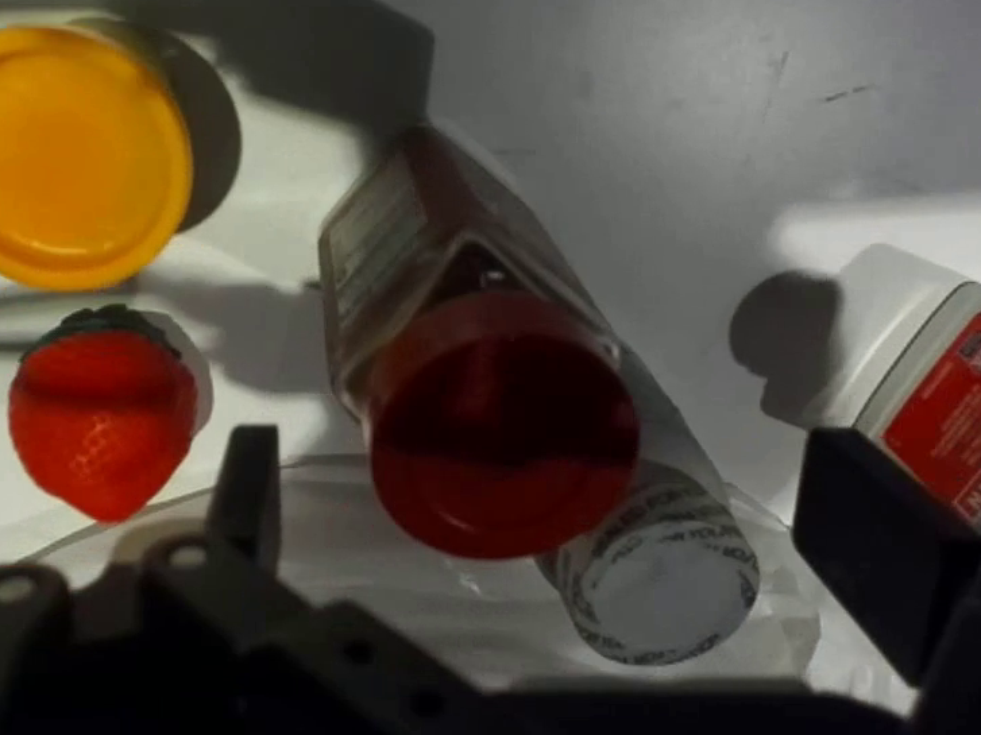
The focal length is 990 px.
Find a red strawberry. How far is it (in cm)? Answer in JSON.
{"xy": [103, 389], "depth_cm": 23.0}
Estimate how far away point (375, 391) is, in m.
0.154
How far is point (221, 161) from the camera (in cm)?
24.2
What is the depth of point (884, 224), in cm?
26.1
